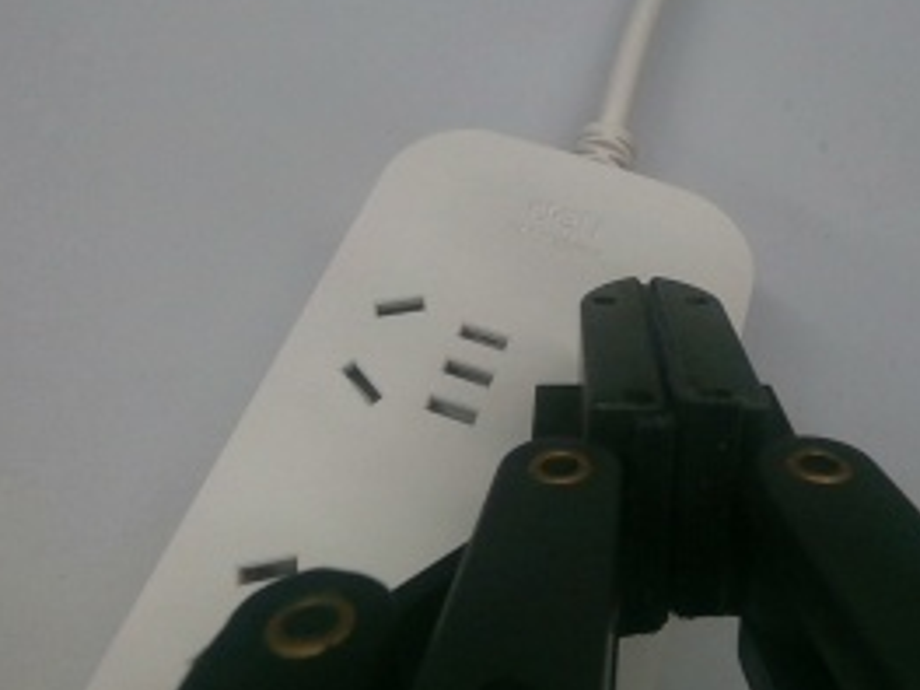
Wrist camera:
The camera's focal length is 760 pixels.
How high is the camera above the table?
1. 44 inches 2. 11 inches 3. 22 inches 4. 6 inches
4.
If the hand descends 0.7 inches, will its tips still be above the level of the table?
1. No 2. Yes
2.
